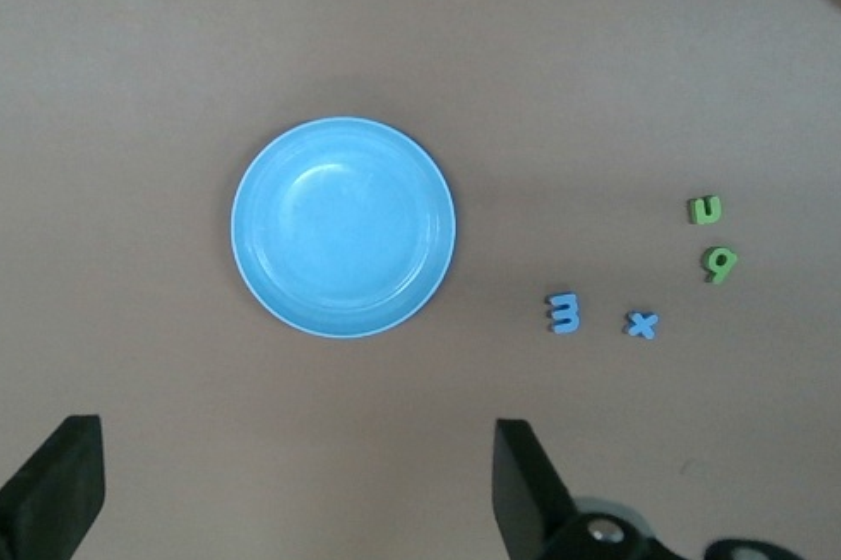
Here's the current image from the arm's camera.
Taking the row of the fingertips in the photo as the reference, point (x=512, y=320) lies above it.
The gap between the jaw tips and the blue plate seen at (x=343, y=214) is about 448 mm.
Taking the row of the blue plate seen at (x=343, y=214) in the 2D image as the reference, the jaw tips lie below it.
